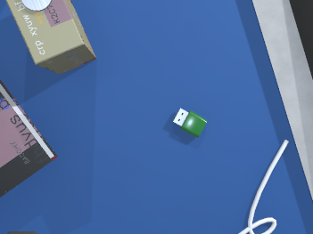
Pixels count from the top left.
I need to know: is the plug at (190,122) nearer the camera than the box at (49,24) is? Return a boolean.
False
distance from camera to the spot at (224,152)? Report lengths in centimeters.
Looks like 35.7 cm.
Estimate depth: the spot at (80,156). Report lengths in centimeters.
The camera is 35.0 cm from the spot at (80,156).
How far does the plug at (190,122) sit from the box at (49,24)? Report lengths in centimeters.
Roughly 14.9 cm in a straight line.
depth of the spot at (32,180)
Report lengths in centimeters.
34.8 cm from the camera.
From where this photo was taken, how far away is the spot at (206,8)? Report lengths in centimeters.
Depth: 35.1 cm.
